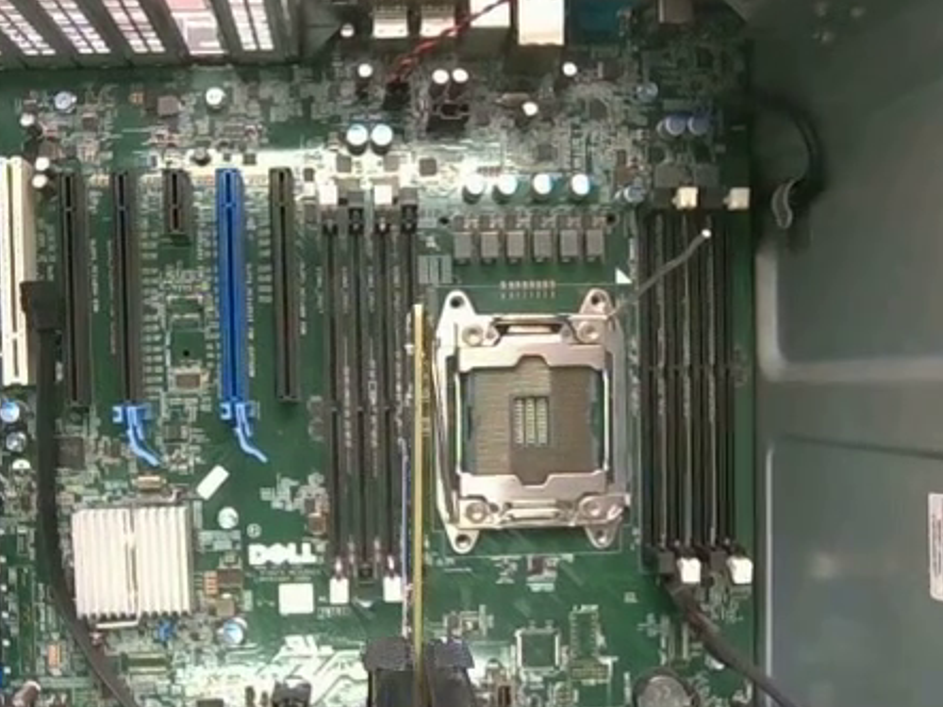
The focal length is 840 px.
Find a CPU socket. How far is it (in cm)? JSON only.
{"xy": [531, 386], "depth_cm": 33.3}
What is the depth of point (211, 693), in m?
0.335
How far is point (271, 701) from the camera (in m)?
0.335
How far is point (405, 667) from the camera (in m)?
0.141
